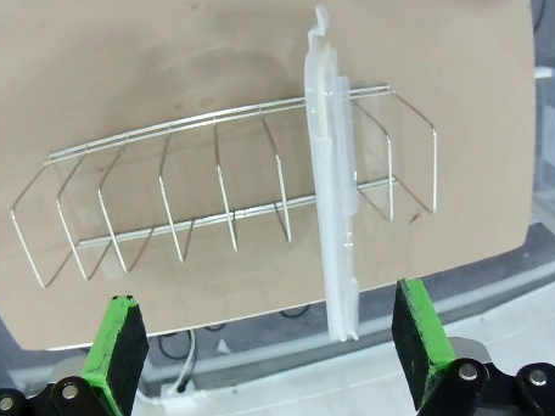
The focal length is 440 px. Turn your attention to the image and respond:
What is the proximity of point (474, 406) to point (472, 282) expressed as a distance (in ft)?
6.079

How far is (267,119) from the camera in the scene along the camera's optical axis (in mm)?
362

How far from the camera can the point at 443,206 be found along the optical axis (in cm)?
40.2

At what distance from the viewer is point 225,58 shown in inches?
13.34

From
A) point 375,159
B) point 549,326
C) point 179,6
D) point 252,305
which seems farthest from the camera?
point 549,326

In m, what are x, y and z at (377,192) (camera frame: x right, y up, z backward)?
(0.091, 0.014, -0.393)

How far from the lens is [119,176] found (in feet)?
1.212

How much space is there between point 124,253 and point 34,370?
1686 mm

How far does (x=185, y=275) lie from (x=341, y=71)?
0.235 m

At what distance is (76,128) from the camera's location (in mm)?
348

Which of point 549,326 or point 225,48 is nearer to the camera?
point 225,48

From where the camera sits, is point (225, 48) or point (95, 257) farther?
point (95, 257)

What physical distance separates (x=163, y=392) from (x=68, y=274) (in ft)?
4.585

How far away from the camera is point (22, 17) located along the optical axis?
30.4 cm

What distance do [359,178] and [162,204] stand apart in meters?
0.176

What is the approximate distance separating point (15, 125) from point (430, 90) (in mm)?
366

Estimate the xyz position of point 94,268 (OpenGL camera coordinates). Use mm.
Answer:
(-178, -59, -402)

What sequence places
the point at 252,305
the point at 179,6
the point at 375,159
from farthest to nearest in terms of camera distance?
the point at 252,305, the point at 375,159, the point at 179,6

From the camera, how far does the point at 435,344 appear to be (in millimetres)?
100

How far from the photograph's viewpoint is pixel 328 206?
24.5 centimetres

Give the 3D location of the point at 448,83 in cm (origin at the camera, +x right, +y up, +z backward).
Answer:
(14.9, 10.9, -35.6)

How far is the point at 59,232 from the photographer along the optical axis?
38.4 centimetres

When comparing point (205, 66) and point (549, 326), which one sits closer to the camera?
point (205, 66)
